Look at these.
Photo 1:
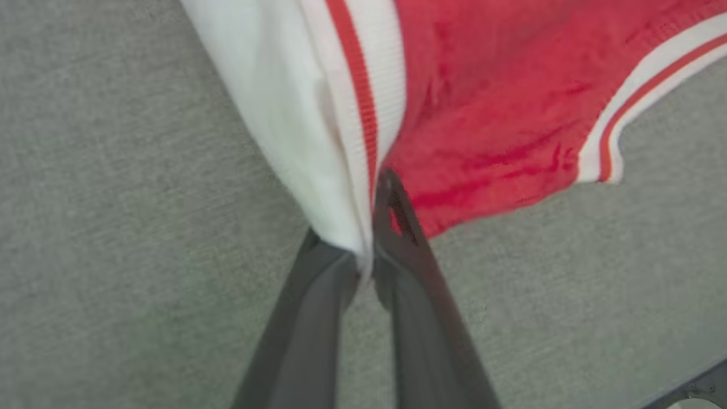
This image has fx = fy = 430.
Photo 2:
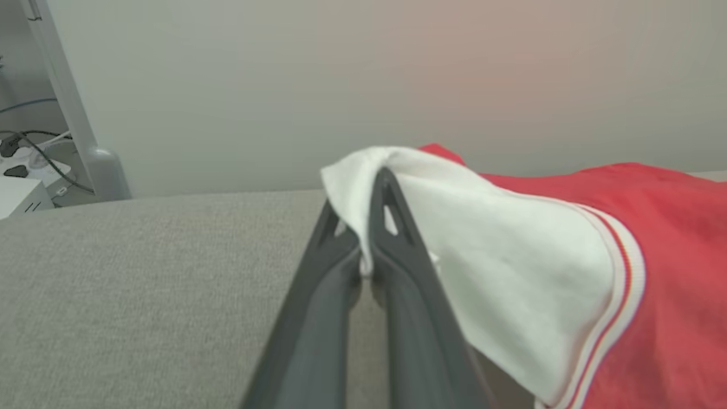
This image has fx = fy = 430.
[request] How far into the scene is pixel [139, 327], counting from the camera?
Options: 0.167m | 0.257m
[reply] 0.257m
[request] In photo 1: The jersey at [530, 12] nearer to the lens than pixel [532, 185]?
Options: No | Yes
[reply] Yes
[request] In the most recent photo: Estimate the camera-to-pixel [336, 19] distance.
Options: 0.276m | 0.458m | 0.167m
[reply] 0.458m
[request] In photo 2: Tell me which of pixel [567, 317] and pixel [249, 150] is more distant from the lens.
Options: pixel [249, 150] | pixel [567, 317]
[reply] pixel [249, 150]
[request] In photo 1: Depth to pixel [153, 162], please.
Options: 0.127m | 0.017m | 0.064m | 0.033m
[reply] 0.127m
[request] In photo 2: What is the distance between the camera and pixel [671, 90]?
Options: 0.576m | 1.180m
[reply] 0.576m
